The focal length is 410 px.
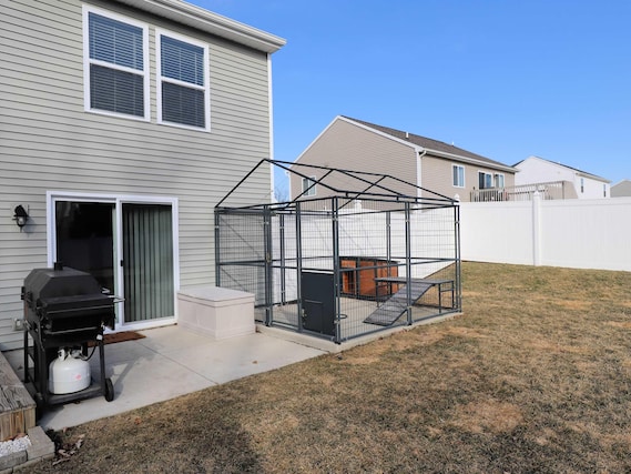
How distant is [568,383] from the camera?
13.1 feet

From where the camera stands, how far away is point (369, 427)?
3.21 metres

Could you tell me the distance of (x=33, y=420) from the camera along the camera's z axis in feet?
10.4

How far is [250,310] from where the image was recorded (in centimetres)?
641

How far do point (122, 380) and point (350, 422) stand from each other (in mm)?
2611

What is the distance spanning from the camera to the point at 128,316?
6.59 m

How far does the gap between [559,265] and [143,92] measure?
11099 millimetres

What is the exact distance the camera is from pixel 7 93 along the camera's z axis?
547cm

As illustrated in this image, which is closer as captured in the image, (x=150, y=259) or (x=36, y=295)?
(x=36, y=295)

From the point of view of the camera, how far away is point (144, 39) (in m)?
6.62

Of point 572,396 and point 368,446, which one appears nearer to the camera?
point 368,446

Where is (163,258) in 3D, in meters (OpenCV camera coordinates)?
(-2.57, 0.36, 6.96)

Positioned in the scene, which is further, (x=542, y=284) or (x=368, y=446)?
(x=542, y=284)

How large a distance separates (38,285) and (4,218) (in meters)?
2.40

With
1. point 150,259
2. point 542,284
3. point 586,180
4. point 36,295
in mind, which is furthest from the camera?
point 586,180

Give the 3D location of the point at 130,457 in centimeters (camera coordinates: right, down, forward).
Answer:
(-129, 155, 289)

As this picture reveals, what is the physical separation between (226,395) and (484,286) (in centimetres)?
787

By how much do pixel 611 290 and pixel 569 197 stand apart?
16922 mm

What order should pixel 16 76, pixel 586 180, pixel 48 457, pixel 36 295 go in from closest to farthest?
pixel 48 457 < pixel 36 295 < pixel 16 76 < pixel 586 180

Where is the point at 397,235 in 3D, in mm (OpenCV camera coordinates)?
(2223, -29, 10898)

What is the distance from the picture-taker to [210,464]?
9.09 feet

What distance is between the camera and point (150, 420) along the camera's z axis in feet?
11.4

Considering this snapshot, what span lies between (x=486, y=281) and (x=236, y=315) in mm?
7054
